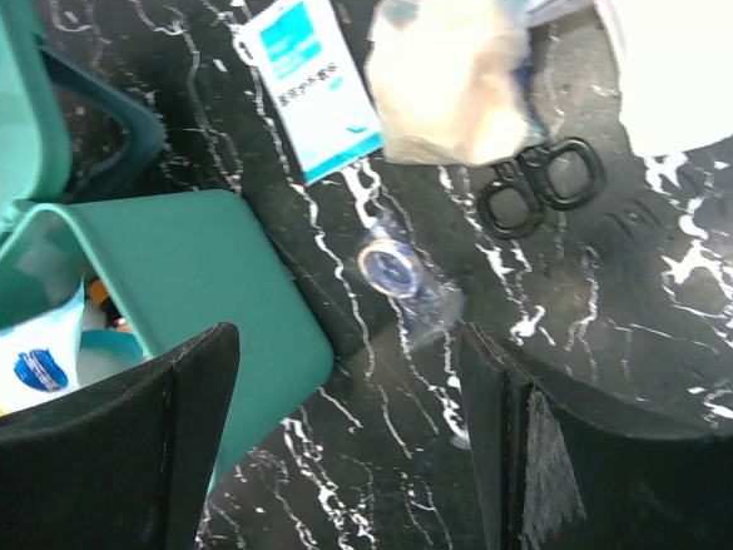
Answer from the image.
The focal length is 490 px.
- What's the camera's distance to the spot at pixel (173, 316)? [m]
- Around 0.237 meters
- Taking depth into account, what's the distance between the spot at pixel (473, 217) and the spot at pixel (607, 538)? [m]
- Around 0.214 meters
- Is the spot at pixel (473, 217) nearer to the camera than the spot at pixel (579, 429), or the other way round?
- The spot at pixel (579, 429)
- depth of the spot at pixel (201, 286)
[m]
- Around 0.260 meters
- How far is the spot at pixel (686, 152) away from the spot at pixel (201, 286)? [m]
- Around 0.242 meters
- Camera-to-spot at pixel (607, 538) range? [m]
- Around 0.064 meters
